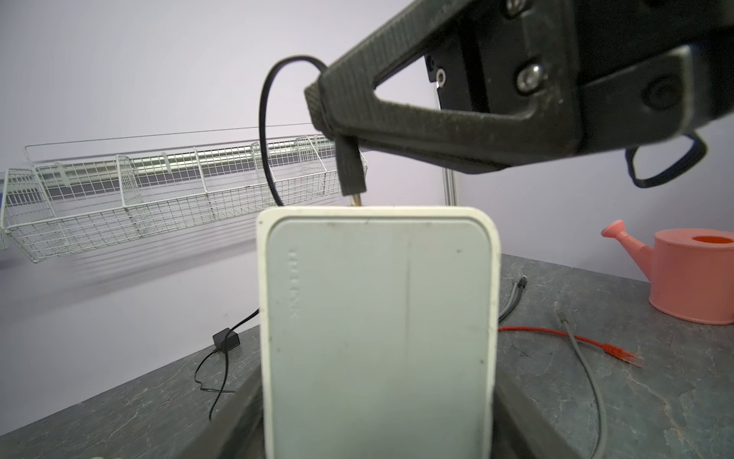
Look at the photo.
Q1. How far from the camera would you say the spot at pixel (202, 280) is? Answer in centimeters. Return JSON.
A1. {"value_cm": 58.9}

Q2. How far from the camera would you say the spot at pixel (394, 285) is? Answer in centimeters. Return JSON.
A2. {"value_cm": 7.1}

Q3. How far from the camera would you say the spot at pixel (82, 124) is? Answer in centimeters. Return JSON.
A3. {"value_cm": 45.5}

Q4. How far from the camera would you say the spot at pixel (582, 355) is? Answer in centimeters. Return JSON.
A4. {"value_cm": 37.6}

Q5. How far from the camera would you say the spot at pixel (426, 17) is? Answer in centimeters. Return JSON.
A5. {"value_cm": 7.2}

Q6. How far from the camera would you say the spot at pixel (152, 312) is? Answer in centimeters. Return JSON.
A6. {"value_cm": 54.3}

